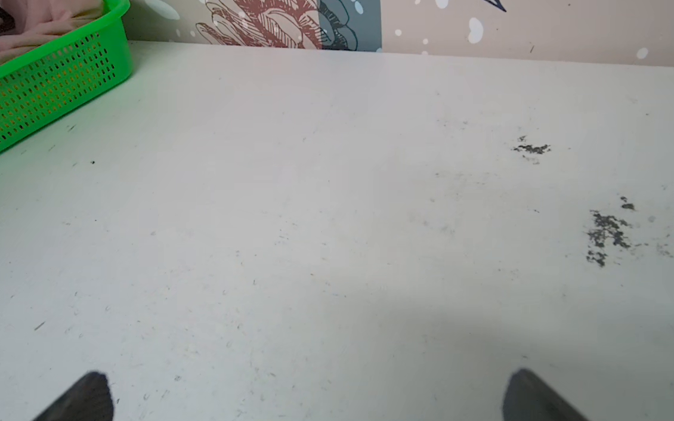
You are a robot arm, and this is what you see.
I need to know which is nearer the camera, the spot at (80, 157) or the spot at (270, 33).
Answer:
the spot at (80, 157)
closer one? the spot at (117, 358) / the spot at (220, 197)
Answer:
the spot at (117, 358)
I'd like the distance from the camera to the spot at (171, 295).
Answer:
31.8 cm
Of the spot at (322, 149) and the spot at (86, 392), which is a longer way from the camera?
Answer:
the spot at (322, 149)
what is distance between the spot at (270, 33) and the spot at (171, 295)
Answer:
39.3 cm
